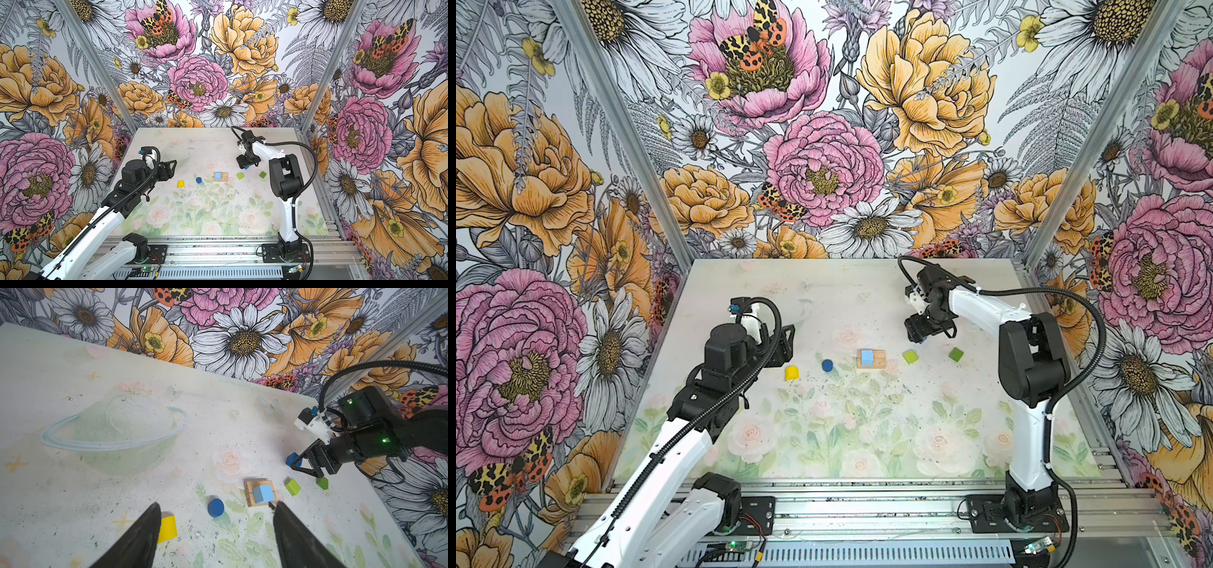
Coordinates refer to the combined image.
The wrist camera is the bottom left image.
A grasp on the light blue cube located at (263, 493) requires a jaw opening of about 0.043 meters.
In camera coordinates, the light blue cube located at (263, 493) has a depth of 0.330 meters.
